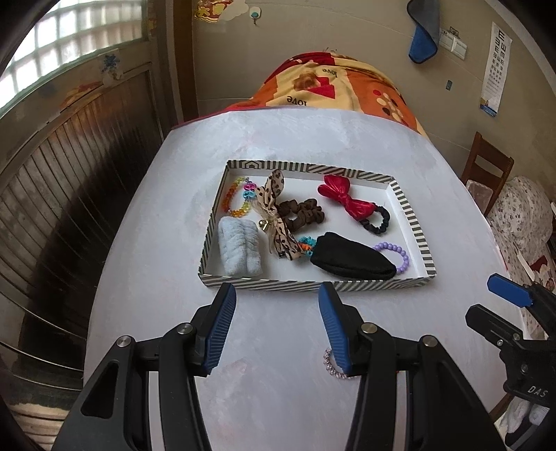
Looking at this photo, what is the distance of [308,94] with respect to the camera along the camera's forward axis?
1.519ft

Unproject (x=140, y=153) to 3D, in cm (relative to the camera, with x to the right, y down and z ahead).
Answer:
(-38.5, -22.1, 48.1)

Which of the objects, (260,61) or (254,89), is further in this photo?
(254,89)

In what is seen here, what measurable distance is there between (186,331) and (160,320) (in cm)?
19.5

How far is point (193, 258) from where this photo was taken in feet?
0.91

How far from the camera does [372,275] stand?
0.784 ft

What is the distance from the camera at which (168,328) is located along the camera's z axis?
21.5 cm

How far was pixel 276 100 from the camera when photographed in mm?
449

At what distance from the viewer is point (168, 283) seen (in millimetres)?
250

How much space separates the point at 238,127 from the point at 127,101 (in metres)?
0.31

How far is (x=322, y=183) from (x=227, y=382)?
35.5 centimetres

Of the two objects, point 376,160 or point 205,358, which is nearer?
point 205,358

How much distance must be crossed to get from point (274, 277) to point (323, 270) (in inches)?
2.68

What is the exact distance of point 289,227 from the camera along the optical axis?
304mm

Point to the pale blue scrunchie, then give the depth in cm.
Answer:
[240, 250], 24.7 cm

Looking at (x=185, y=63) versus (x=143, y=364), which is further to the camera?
(x=185, y=63)

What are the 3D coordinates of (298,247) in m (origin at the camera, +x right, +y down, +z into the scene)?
(0.026, 0.019, 0.273)

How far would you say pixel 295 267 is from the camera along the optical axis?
0.923 ft
